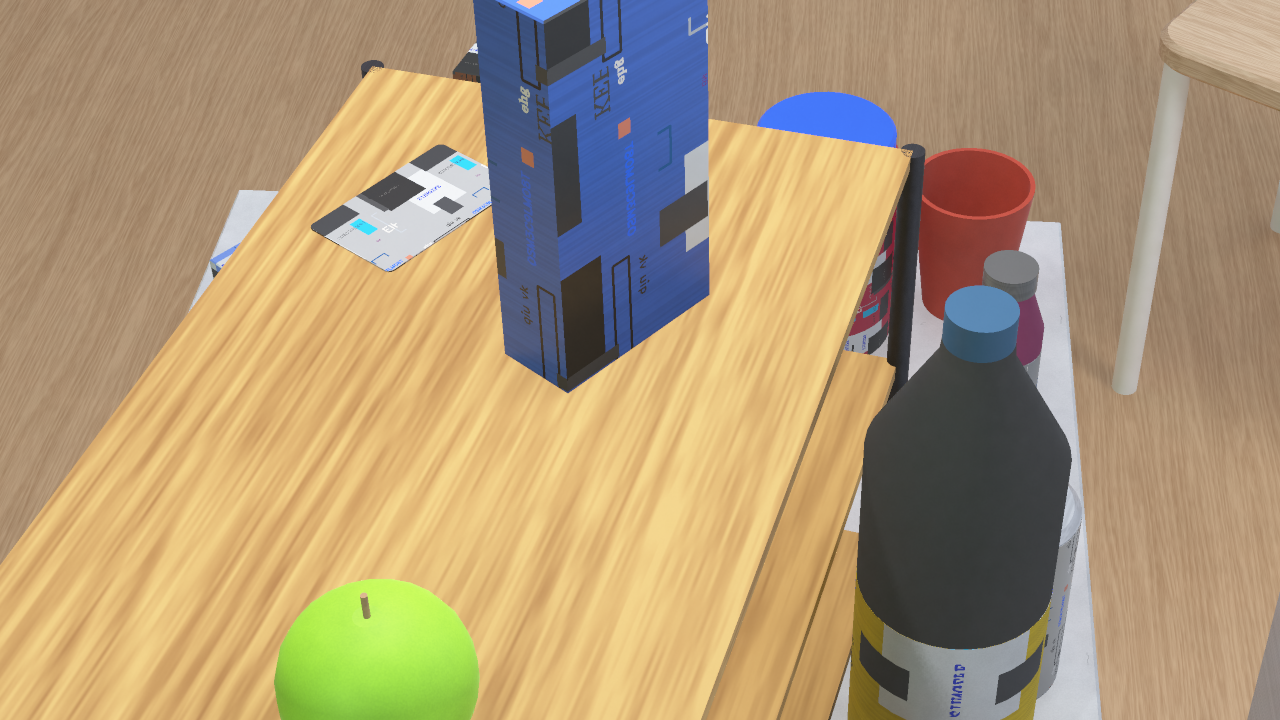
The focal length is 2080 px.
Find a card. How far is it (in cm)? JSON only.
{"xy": [410, 208], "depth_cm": 96.6}
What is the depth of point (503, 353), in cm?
88.7
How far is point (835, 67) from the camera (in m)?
2.873
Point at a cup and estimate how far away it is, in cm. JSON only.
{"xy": [963, 237], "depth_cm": 125.8}
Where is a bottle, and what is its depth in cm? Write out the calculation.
Location: (958, 530)
Edges: (861, 499), (1063, 512)
Span in the image = √((1063 - 861)² + (512 - 499)²) = 202 px
True span ≈ 8.5 cm
Distance from the camera = focal length × true span / span in the image = 2080 × 8.5 / 202 = 87.5 cm
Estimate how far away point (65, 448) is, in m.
2.328
